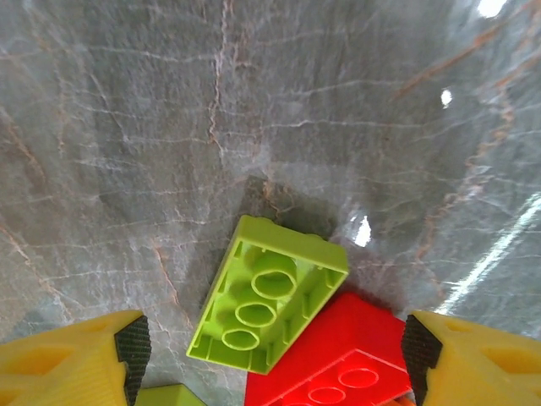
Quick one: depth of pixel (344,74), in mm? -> Approx. 71 millimetres.
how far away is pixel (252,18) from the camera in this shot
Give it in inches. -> Approx. 2.6 inches.
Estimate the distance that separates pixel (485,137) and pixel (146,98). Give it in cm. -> Approx. 8.1 centimetres.
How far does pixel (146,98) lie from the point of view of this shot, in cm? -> Approx. 7.7 centimetres.
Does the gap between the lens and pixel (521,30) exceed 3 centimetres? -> Yes.
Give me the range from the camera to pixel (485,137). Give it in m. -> Approx. 0.078 metres.
